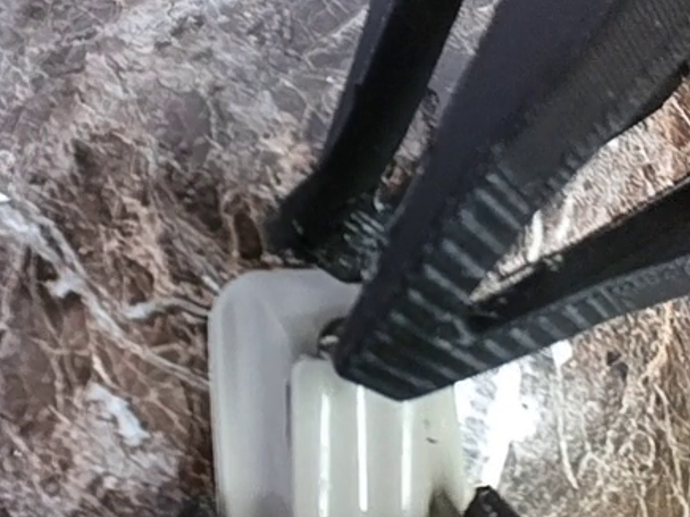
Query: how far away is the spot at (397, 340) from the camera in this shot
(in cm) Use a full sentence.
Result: The spot at (397, 340) lies at roughly 6.5 centimetres from the camera.
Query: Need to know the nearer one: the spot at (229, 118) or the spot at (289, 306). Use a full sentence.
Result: Of the two, the spot at (229, 118) and the spot at (289, 306), the one nearest the camera is the spot at (289, 306).
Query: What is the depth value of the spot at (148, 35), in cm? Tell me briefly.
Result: The depth of the spot at (148, 35) is 13.3 centimetres.
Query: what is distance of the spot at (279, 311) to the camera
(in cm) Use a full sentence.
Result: The spot at (279, 311) has a depth from the camera of 10.0 centimetres.
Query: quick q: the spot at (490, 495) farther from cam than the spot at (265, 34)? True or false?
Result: False.
